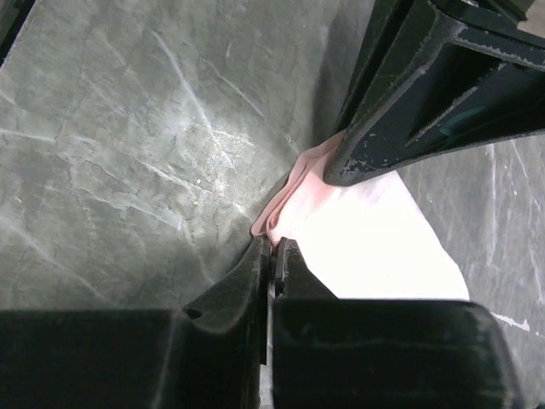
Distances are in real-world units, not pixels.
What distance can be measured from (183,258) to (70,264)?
3.6 centimetres

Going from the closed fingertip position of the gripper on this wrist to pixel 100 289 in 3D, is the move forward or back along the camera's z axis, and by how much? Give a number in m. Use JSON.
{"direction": "back", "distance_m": 0.028}

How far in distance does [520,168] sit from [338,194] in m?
0.219

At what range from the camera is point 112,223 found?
0.122 m

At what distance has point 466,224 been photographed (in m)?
0.252

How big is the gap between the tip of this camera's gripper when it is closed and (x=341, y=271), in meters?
0.042

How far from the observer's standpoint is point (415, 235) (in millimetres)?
211

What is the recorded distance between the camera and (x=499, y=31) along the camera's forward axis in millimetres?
91

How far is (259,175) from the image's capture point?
15.1 cm

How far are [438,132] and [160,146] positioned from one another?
0.100 m

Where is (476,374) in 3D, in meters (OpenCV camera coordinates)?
(0.017, 0.014, 0.030)

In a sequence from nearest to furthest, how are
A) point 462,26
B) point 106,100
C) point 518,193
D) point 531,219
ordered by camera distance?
point 462,26
point 106,100
point 518,193
point 531,219

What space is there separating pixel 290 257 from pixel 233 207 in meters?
0.035

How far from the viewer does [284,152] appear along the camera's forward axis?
0.516 feet

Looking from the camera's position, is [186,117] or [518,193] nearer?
[186,117]

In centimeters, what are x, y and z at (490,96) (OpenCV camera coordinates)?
(7.4, -3.7, 12.1)

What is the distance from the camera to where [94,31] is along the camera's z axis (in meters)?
0.114

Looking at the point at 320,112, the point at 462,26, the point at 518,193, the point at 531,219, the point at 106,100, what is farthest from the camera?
the point at 531,219

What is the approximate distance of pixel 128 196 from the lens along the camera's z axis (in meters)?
0.124

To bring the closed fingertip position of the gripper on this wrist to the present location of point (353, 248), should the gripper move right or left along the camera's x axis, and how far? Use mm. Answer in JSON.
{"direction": "right", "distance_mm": 37}

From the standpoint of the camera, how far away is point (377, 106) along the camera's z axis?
0.119 meters

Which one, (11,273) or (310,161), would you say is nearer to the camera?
(11,273)

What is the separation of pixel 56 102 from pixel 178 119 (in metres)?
0.036

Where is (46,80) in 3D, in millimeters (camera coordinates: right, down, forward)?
(-65, -35, 108)

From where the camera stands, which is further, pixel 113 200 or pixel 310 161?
pixel 310 161

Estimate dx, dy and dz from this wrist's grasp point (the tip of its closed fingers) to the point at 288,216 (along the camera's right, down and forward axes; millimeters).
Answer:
(4, -13, 5)

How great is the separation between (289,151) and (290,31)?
0.050 metres
